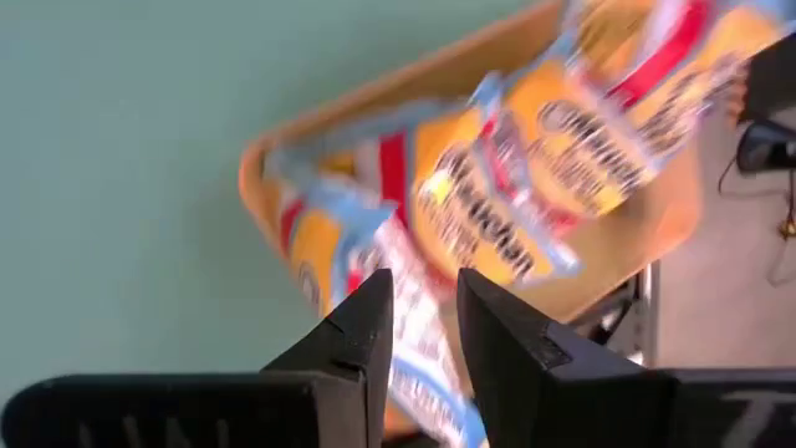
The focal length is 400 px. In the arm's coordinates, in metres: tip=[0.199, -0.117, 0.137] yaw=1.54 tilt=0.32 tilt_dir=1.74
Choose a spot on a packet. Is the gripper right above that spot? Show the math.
Packet: pixel (338, 229)
Spot straight below the gripper: (363, 214)
Error right in the picture: about -0.011 m
Error up in the picture: about -0.006 m
Picture right, in the arm's axes = (cos(yaw), sin(yaw)) = (cos(1.54), sin(1.54)) = (0.031, 1.000)
Picture up, in the arm's axes = (-sin(yaw), cos(yaw)) = (-1.000, 0.031)
Move = error right * picture right + error up * picture up = -0.011 * (0.031, 1.000) + (-0.006) * (-1.000, 0.031) = (0.006, -0.011) m
Goal = tip + move = (0.199, -0.117) + (0.006, -0.011) = (0.205, -0.128) m
Length of the move = sqrt(0.006^2 + (-0.011)^2) = 0.013 m
Lined up (within 0.02 m)? 0.013 < 0.02, so yes
